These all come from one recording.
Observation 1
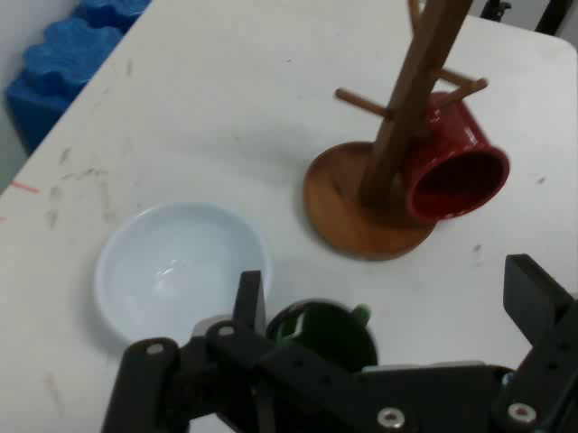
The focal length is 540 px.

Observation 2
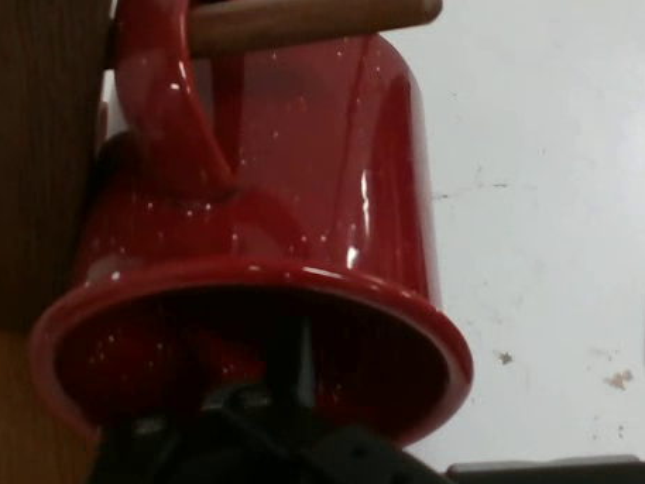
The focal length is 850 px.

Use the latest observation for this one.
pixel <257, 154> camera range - 17.4 centimetres
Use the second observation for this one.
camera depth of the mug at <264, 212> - 16.6 centimetres
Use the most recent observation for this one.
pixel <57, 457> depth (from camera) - 24.3 centimetres
